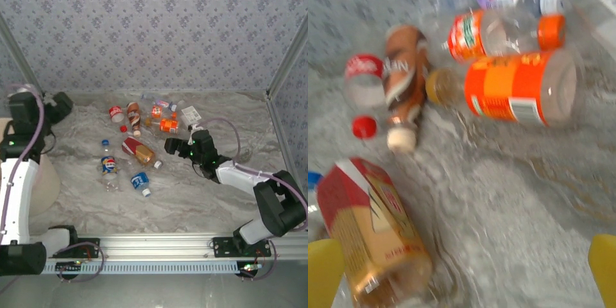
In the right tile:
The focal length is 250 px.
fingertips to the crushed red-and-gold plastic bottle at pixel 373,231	132 mm
